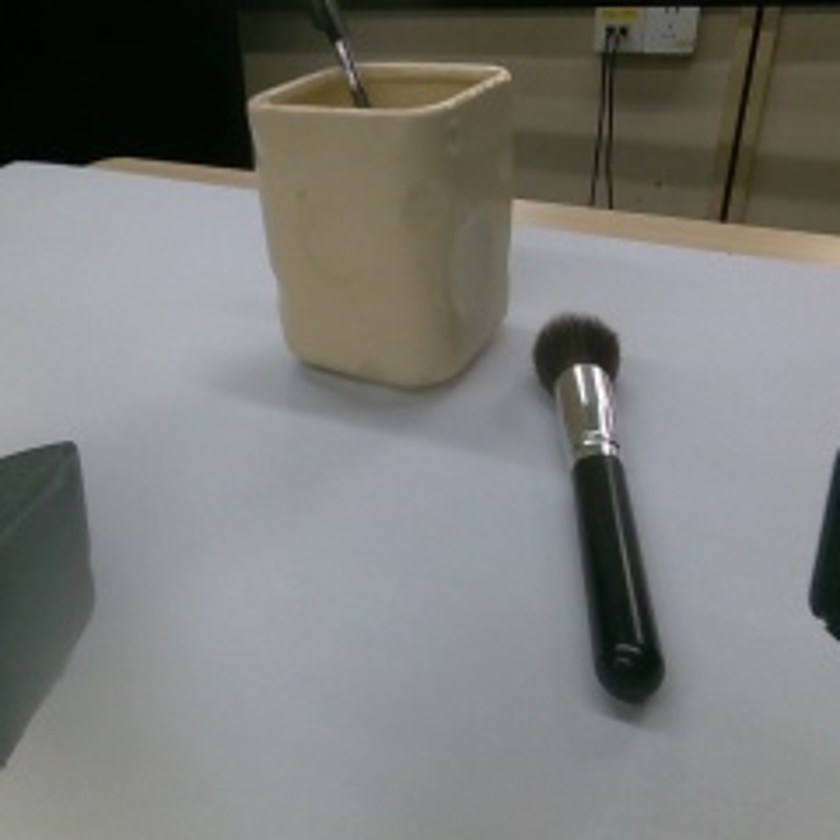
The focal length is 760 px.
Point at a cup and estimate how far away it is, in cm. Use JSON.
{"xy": [383, 176], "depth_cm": 25.2}
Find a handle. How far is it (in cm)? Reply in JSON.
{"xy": [621, 617], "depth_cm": 18.6}
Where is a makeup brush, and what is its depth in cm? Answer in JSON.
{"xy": [575, 355], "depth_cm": 28.2}
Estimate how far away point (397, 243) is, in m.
0.26
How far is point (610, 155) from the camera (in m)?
1.44
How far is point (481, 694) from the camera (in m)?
0.19
